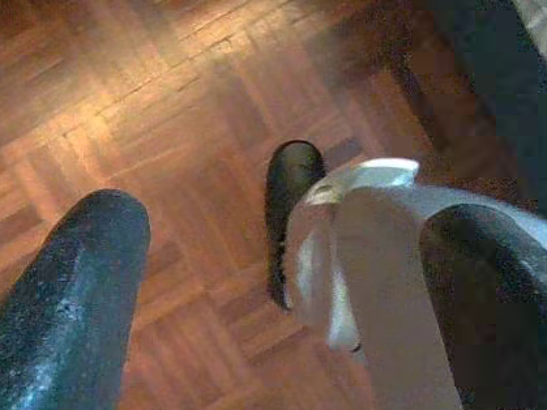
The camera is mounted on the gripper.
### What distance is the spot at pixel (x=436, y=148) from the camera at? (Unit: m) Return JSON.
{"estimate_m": 0.642}

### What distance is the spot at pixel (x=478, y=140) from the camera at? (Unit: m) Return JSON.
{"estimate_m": 0.644}

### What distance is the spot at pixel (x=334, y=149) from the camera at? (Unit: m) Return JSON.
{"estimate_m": 0.633}

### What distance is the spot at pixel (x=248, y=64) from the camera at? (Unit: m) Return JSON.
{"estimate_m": 0.617}

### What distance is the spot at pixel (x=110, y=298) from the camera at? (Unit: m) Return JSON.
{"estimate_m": 0.072}

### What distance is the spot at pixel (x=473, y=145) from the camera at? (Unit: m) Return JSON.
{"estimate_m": 0.644}

